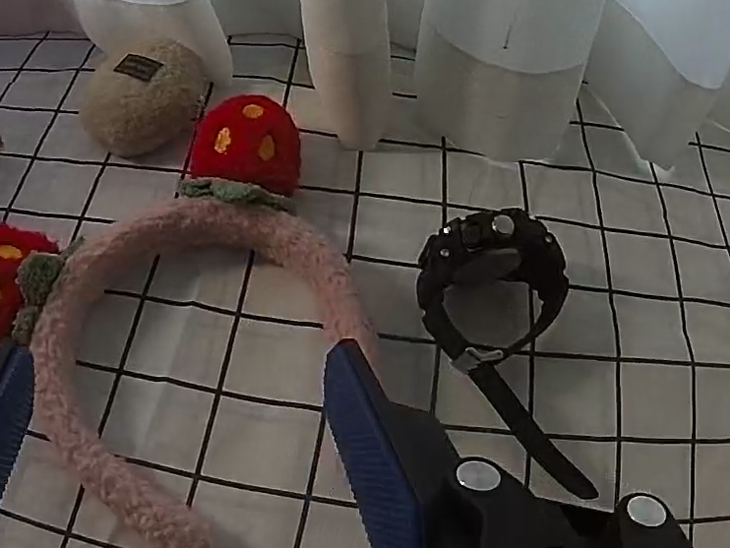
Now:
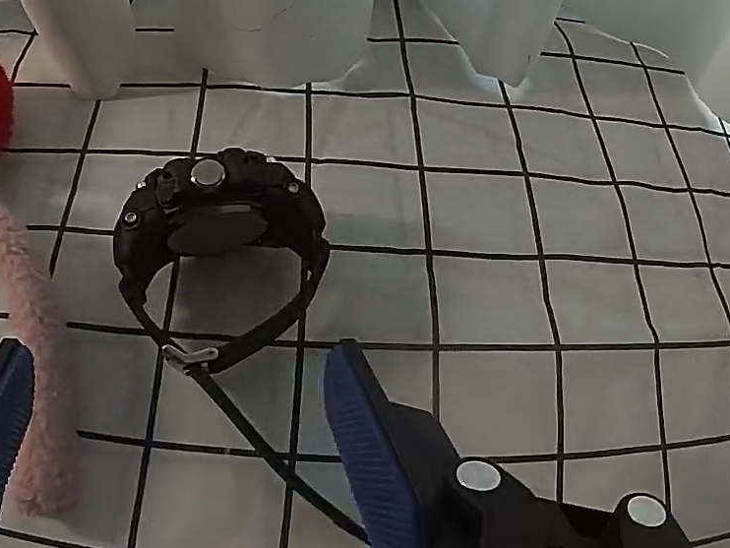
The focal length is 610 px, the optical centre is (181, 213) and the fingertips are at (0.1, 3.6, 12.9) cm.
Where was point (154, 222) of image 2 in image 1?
[457, 258]
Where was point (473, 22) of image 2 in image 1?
[643, 120]
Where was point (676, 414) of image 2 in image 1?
out of view
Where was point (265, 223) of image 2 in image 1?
[518, 263]
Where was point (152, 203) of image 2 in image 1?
[458, 243]
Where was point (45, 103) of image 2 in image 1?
[319, 149]
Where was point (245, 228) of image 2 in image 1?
[504, 266]
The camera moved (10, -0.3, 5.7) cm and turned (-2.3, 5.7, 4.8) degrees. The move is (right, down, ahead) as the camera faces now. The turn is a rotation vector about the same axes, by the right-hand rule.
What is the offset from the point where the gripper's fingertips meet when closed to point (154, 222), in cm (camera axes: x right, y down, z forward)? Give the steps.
Match in image 1: (457, 258)
Lens distortion: too large to triangulate
Depth ≈ 18.6 cm
Right of the camera = (x - centre x) × depth / focal length = (154 - 181) × 18.6 / 610 = -0.8 cm
Down from the camera = (y - centre y) × depth / focal length = (222 - 213) × 18.6 / 610 = 0.3 cm
From the fingertips = (right, down, depth) - fingertips = (-0.8, 0.3, 18.6) - (0.1, 3.6, 12.9) = (-0.9, -3.3, 5.7) cm
Would closing now pinch that exact spot? no
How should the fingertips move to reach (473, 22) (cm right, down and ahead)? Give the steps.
Match in image 1: (643, 120)
Lens distortion: too large to triangulate
Depth ≈ 24.5 cm
Right of the camera ≈ 13.3 cm
Down from the camera ≈ -8.7 cm
From the fingertips = (right, down, depth) - fingertips = (13.3, -8.7, 24.5) - (0.1, 3.6, 12.9) = (13.2, -12.3, 11.6) cm
Would closing now pinch that exact spot? no
